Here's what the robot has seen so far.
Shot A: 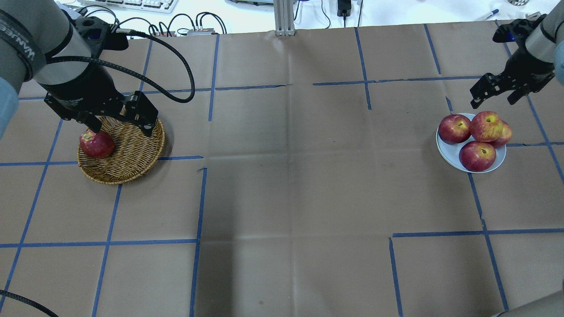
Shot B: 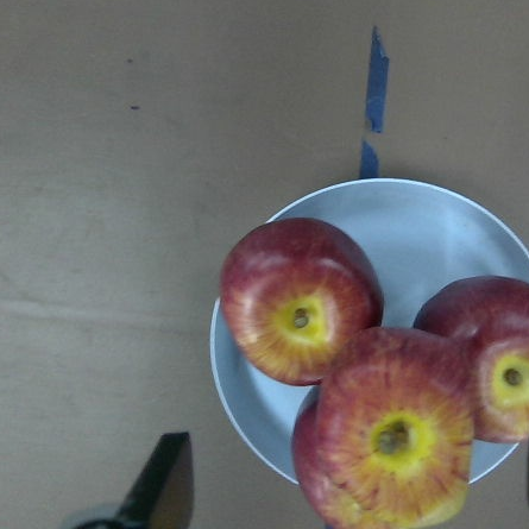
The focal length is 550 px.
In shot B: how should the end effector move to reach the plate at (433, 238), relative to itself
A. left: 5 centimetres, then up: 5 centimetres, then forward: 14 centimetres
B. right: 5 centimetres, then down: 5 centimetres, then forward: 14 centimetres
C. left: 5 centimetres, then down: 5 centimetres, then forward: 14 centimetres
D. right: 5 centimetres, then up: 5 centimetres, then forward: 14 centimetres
D
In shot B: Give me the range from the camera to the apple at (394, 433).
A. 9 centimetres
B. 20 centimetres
B
